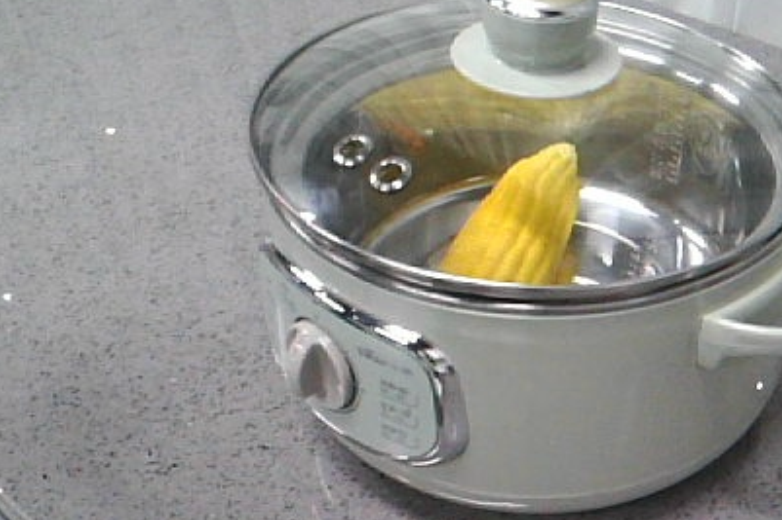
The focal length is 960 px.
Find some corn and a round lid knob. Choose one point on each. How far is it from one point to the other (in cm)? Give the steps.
Corn: at (511, 242), depth: about 43.1 cm
Round lid knob: at (543, 8), depth: about 36.6 cm
Difference in the image plane: about 7.8 cm
Depth difference = 43.1 - 36.6 = 6.5 cm
Distance = sqrt(difference in the image plane^2 + depth difference^2) = sqrt(7.8^2 + 6.5^2) = 10.2 cm
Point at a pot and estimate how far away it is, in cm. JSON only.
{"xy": [582, 394], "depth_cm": 36.1}
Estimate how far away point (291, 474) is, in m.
0.457
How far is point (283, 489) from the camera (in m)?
0.450
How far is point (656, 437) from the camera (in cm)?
38.9
